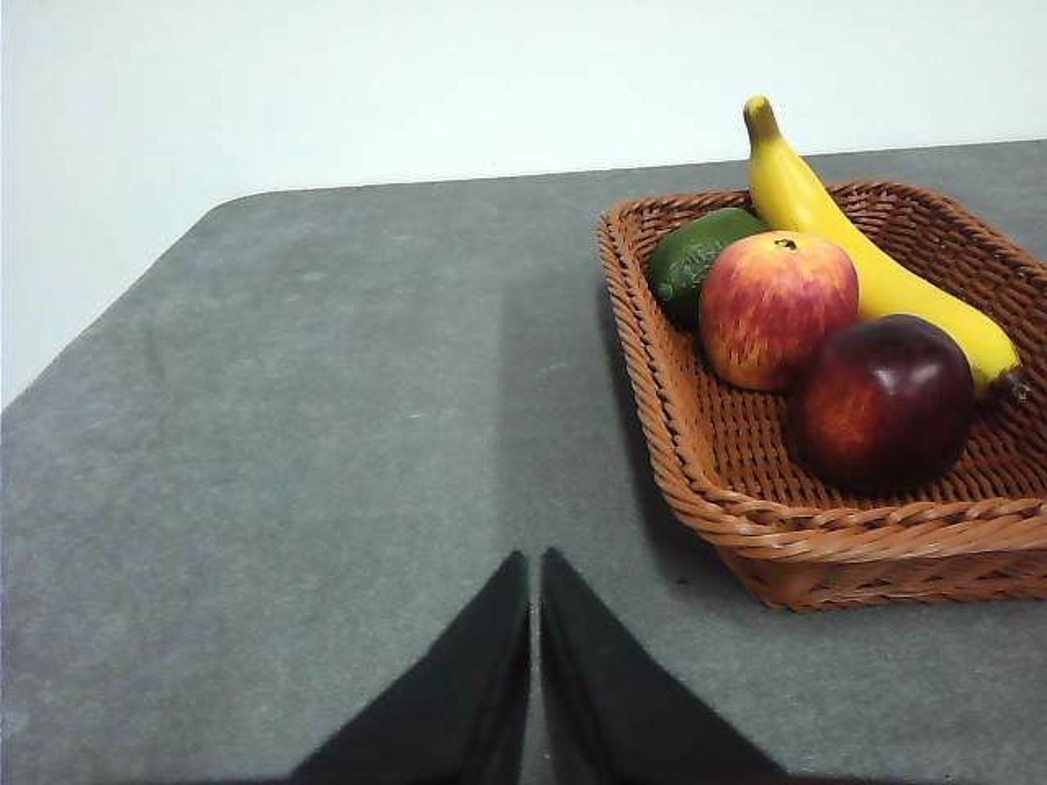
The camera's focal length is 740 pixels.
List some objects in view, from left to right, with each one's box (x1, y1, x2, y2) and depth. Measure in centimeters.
1. brown wicker basket: [597, 180, 1047, 610], 31.2 cm
2. green avocado: [646, 208, 769, 330], 38.6 cm
3. red and yellow apple: [699, 231, 859, 391], 31.8 cm
4. yellow banana: [743, 95, 1022, 397], 39.6 cm
5. dark red apple: [789, 314, 975, 494], 25.7 cm

